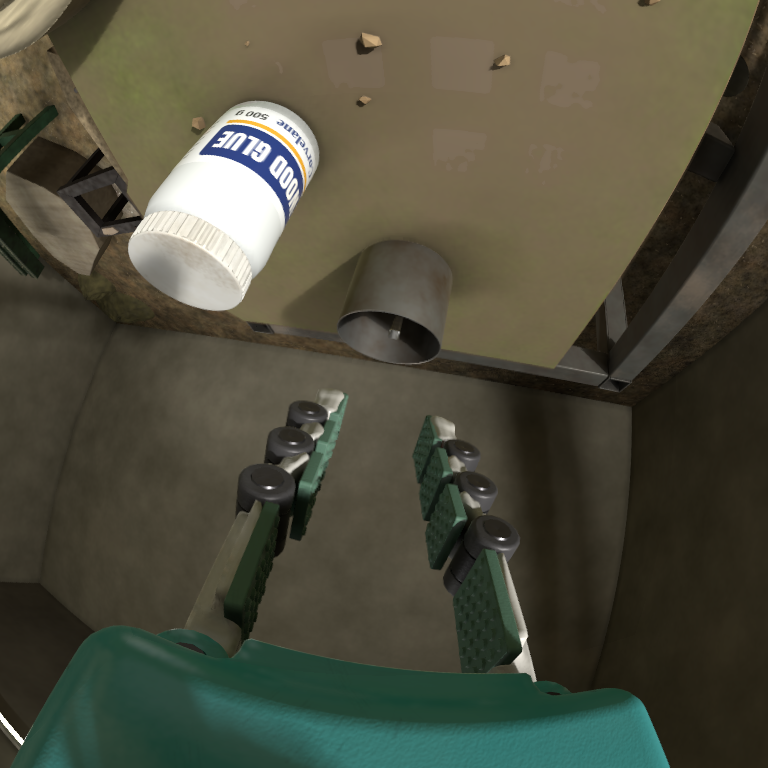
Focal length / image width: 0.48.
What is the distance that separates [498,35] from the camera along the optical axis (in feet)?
0.40

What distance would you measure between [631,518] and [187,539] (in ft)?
9.63

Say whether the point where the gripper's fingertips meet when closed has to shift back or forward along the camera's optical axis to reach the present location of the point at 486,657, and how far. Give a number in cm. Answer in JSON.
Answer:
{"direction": "back", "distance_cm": 8.7}

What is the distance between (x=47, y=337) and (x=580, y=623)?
4.45 metres

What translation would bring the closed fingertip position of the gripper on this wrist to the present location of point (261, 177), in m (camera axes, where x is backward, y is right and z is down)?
(-0.025, -0.065, -0.137)

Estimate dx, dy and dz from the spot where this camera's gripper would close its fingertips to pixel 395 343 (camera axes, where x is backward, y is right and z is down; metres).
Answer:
(-0.211, 0.013, -0.064)

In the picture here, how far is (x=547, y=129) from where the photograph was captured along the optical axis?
6.62 inches

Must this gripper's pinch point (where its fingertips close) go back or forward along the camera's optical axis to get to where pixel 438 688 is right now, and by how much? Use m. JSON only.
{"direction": "back", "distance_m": 0.109}

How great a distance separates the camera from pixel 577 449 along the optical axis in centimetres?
214.7

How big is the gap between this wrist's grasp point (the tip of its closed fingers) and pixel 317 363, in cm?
245.7

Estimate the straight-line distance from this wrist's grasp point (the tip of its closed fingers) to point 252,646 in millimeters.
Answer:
111

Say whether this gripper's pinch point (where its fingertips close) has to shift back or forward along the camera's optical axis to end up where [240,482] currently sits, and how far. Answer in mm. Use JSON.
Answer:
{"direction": "back", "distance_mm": 63}

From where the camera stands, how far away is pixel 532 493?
208.2 cm

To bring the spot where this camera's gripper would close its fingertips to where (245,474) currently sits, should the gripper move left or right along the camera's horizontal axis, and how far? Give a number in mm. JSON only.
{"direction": "left", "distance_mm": 33}

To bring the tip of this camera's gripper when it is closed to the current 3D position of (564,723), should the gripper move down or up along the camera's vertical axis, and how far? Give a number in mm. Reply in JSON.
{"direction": "down", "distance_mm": 19}

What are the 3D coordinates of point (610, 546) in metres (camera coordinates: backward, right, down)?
(-1.884, 1.428, 1.025)

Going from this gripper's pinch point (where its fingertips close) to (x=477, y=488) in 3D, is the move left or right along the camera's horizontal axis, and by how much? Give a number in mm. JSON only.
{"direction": "right", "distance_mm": 31}

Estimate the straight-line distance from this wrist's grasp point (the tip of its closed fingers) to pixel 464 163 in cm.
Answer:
18.9

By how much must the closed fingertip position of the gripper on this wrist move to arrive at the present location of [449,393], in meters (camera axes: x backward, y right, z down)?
(-2.231, 0.426, 0.037)

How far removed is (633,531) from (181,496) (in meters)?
3.01
